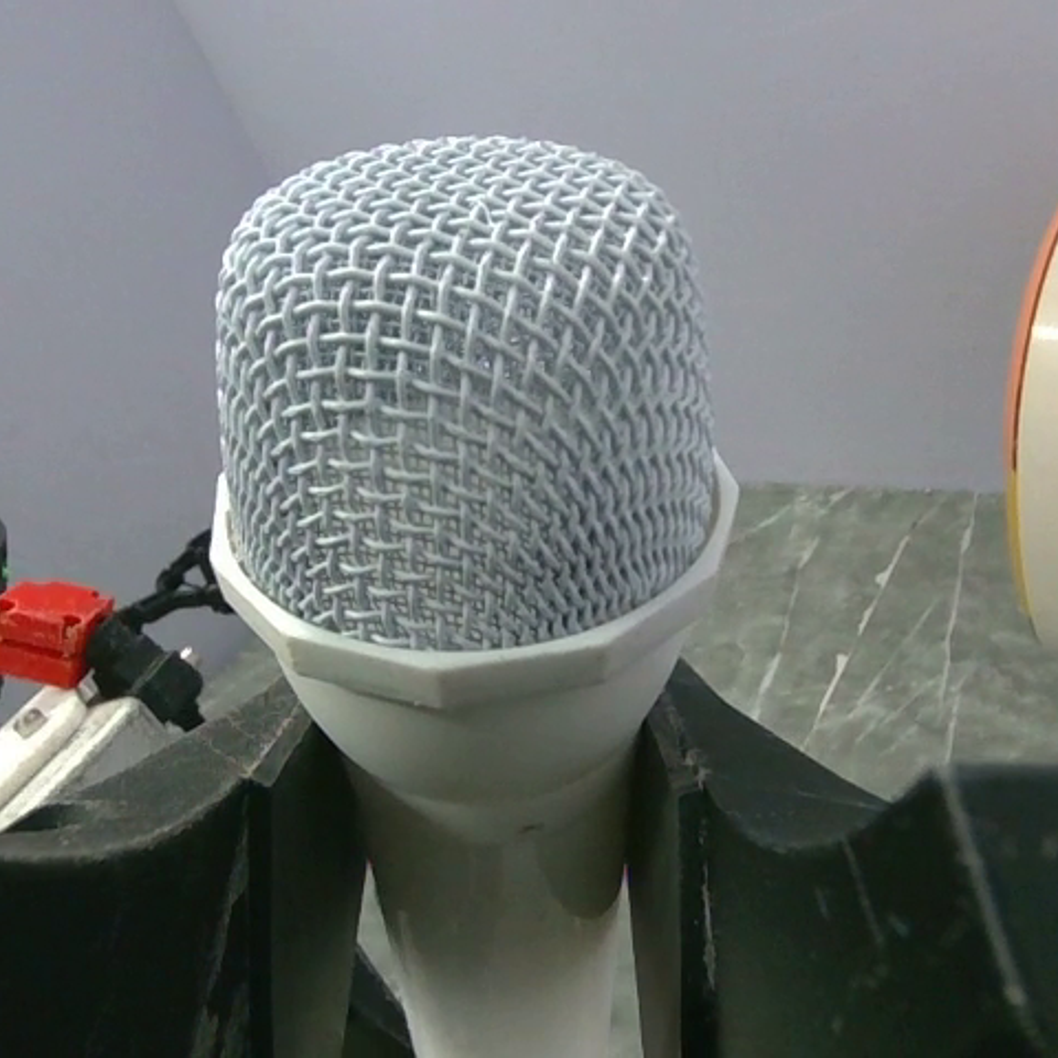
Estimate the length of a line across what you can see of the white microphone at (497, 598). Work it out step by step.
Actual size: about 4.2 cm
Endpoints: (228, 598), (708, 598)
Size in pixels = 708 - 228 = 480 px
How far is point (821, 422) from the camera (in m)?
0.678
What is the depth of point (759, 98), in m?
0.552
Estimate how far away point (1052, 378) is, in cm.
35.1
